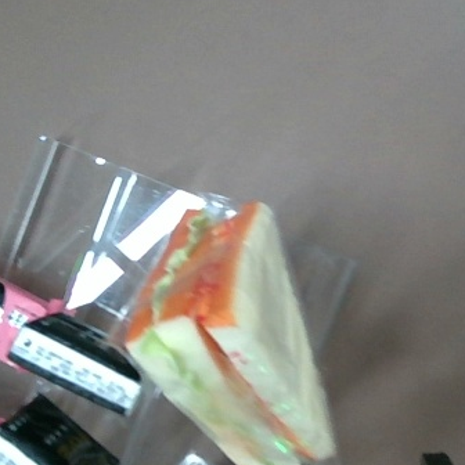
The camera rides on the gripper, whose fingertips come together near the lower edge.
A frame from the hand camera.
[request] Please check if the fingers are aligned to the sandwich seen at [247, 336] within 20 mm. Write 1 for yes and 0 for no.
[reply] 0
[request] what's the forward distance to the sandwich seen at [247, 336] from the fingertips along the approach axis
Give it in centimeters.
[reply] 3.2 cm forward.
